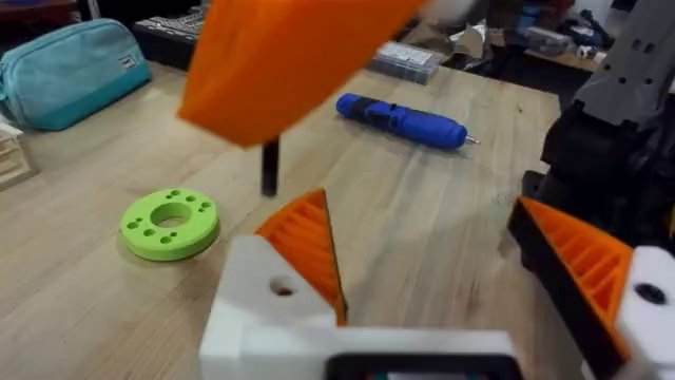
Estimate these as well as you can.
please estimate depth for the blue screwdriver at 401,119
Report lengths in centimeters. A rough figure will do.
57 cm.
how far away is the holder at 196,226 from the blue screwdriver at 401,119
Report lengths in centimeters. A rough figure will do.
34 cm.
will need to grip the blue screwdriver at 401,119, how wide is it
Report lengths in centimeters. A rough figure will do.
4 cm.
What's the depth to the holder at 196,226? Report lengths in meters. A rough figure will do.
0.37 m.
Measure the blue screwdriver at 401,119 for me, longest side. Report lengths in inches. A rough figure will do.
9 in.
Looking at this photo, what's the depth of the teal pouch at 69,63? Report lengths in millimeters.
508 mm.
